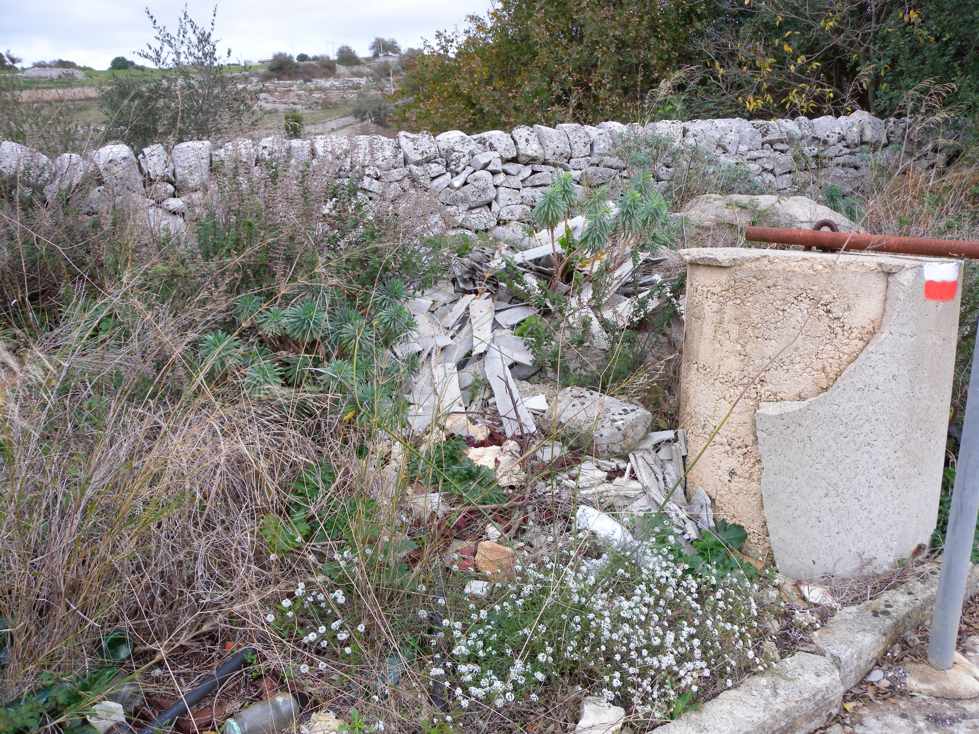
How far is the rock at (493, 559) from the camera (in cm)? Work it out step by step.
Endpoints: (494, 542), (495, 583)
True size ≈ 13.4 cm
Apparent size = √((495 − 494)² + (583 − 542)²) = 41 px
Focal length ≈ 790 px
Depth = focal length × true size / apparent size = 790 × 13.4 / 41 = 258.2 cm
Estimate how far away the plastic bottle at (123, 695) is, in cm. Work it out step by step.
Endpoints: (110, 680), (139, 702)
True size ≈ 9.6 cm
Apparent size = √((139 − 110)² + (702 − 680)²) = 36 px
Depth = focal length × true size / apparent size = 790 × 9.6 / 36 = 210.7 cm
